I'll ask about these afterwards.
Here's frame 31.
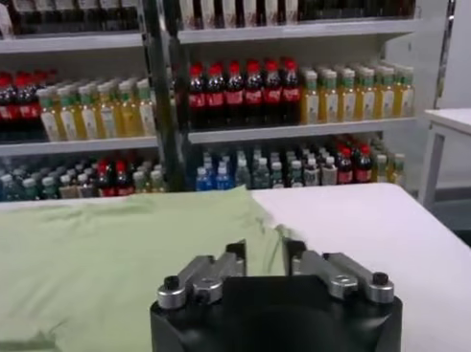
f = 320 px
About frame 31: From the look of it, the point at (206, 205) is 48.6 cm from the camera.
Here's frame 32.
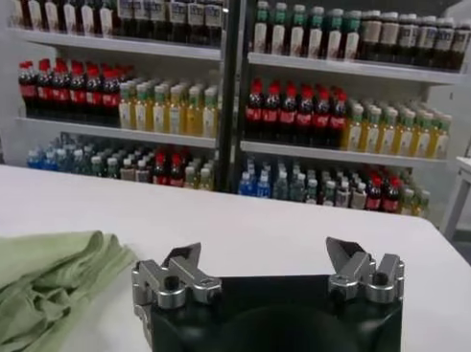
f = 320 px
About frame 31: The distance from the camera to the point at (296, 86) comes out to 117.3 cm.
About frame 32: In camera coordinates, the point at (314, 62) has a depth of 123.6 cm.
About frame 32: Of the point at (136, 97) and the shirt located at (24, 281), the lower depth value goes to the shirt located at (24, 281).
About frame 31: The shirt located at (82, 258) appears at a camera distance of 38.3 cm.
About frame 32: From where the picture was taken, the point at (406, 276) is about 44.9 cm away.
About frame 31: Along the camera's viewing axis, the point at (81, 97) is 122.0 cm out.
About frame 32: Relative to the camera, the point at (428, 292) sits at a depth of 41.9 cm.
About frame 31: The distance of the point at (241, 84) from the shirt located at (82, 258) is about 93.7 cm.
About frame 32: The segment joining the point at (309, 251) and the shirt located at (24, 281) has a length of 37.5 cm.
